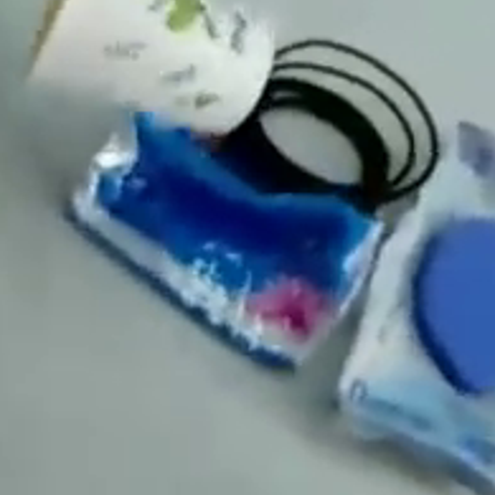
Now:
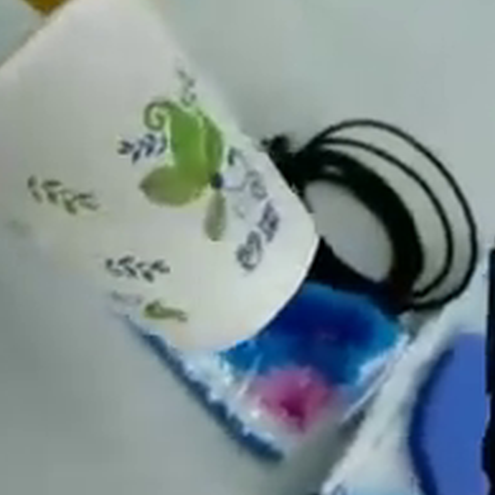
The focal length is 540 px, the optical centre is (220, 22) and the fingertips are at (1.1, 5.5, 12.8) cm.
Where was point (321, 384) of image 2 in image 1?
[312, 290]
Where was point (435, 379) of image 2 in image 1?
[426, 269]
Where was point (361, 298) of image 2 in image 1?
[330, 198]
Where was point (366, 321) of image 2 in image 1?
[340, 219]
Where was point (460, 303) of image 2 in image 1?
[432, 190]
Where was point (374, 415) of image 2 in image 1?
[371, 309]
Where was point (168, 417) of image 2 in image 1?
[177, 345]
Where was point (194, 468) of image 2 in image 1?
[206, 386]
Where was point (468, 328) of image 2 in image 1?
[448, 216]
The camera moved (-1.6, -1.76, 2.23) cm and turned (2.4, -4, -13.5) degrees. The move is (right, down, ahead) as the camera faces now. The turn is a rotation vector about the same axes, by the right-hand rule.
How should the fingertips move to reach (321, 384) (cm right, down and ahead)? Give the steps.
Match in image 1: (312, 290)
Lens distortion: too large to triangulate
Estimated depth ≈ 19.0 cm
Right of the camera ≈ 4.3 cm
Down from the camera ≈ 15.5 cm
From the fingertips = (right, down, depth) - fingertips = (4.3, 15.5, 19.0) - (1.1, 5.5, 12.8) = (3.2, 10.0, 6.2) cm
Would the fingertips close on that exact spot? no
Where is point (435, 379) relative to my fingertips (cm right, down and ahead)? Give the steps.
Match in image 1: (426, 269)
Lens distortion: too large to triangulate
Estimated depth ≈ 20.1 cm
Right of the camera ≈ 10.2 cm
Down from the camera ≈ 17.1 cm
From the fingertips = (right, down, depth) - fingertips = (10.2, 17.1, 20.1) - (1.1, 5.5, 12.8) = (9.1, 11.6, 7.3) cm
Would the fingertips close on that exact spot? no
